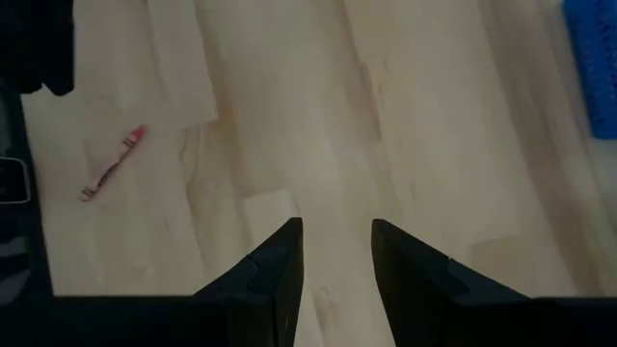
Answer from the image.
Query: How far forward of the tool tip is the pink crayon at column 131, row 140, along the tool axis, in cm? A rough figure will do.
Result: Roughly 19 cm.
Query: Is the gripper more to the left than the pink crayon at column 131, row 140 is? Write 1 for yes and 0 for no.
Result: 0
